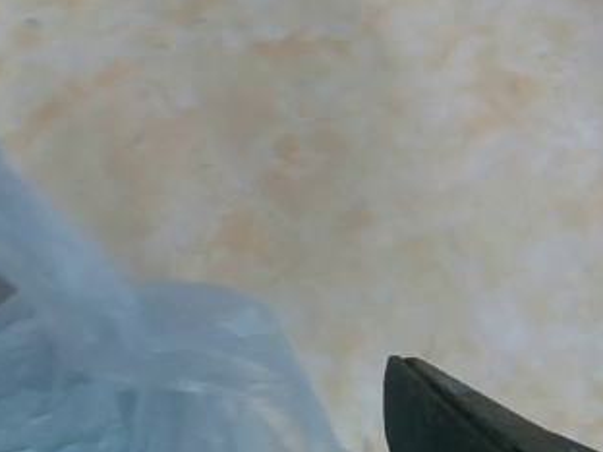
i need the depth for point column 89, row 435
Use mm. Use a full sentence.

The camera is separated from point column 89, row 435 by 258 mm.

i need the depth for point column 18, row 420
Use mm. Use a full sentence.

The camera is separated from point column 18, row 420 by 253 mm.

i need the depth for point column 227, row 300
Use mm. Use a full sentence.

The camera is separated from point column 227, row 300 by 239 mm.

